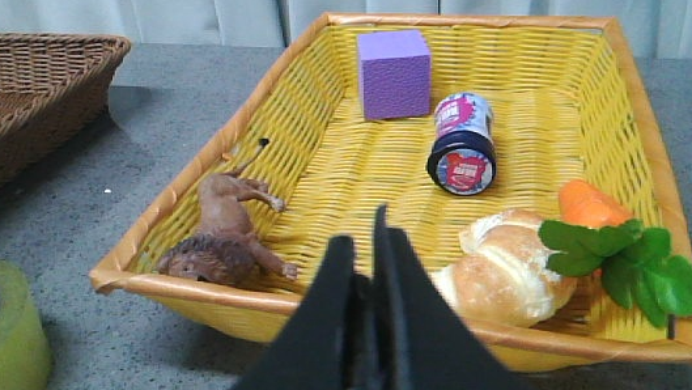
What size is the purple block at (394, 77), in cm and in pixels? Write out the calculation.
Actual size ≈ 7.8 cm
Edges: (393, 32), (395, 117)
Size in pixels = sqrt((395 - 393)^2 + (117 - 32)^2) = 85 px
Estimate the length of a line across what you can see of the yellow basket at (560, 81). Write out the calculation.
Actual size ≈ 33.3 cm
Edges: (150, 206), (650, 108)
Size in pixels = sqrt((650 - 150)^2 + (206 - 108)^2) = 510 px
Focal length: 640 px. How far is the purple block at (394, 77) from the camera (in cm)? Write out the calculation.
Depth = focal length * actual size / size in pixels = 640 * 7.8 / 85 = 58.7 cm
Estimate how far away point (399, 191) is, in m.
0.49
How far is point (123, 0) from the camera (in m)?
0.83
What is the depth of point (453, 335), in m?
0.08
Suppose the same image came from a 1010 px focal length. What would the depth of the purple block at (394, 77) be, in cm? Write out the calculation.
Depth = focal length * actual size / size in pixels = 1010 * 7.8 / 85 = 92.7 cm
